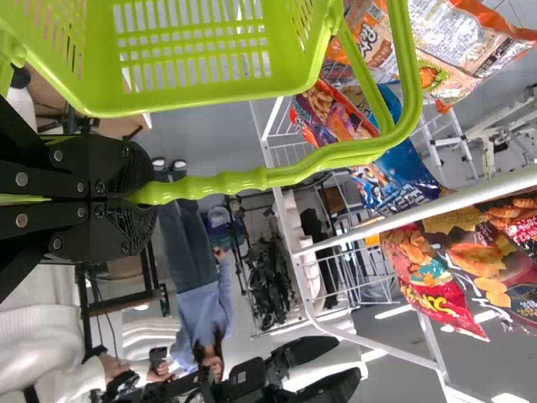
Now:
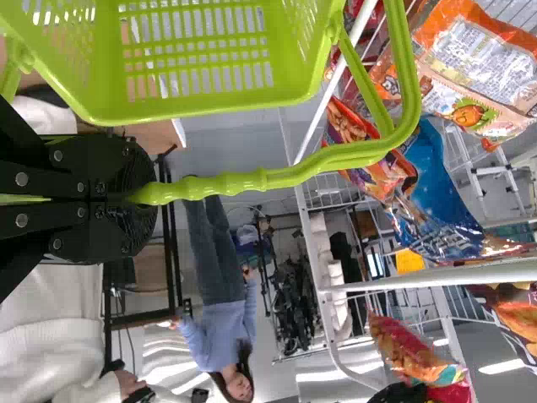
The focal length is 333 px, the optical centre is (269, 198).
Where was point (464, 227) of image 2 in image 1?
[423, 183]
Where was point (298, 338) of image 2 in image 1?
[274, 313]
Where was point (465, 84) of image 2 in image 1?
[420, 46]
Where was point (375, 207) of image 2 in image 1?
[342, 182]
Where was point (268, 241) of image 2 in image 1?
[239, 221]
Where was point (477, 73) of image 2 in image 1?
[430, 36]
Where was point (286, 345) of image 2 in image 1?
[263, 321]
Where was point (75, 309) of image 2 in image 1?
[49, 296]
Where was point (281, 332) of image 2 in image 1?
[258, 309]
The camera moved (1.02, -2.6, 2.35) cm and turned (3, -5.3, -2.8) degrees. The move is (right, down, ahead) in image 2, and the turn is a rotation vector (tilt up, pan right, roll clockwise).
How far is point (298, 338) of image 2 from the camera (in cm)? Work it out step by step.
Same point in image 1: (274, 313)
Lens distortion: small
Corrected for the turn = (274, 313) rotated by (-3, 5.3, 2.8) degrees = (299, 334)
Parallax in y = 334 - 338 = -4 px, too small to triangulate
Depth ~ 272.2 cm
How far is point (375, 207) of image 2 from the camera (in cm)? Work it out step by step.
Same point in image 1: (342, 182)
Lens distortion: small
Corrected for the turn = (342, 182) rotated by (-3, 5.3, 2.8) degrees = (375, 204)
Parallax in y = 204 - 207 = -3 px, too small to triangulate
Depth ~ 344.8 cm
